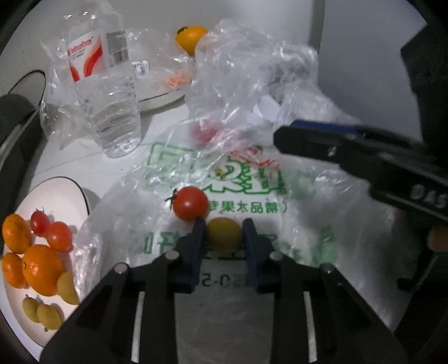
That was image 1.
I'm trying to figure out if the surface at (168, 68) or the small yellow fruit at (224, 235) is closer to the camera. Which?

small yellow fruit at (224, 235)

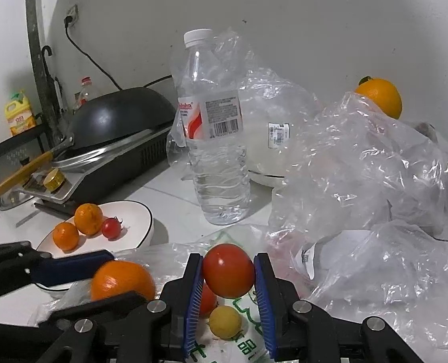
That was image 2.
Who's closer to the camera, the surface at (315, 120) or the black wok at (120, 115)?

surface at (315, 120)

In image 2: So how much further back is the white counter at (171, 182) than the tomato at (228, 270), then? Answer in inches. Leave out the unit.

13.3

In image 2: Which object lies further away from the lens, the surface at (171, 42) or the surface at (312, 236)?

surface at (171, 42)

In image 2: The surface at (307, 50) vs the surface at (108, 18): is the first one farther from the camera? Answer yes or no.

No

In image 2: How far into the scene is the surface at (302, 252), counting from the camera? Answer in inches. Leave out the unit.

6.0

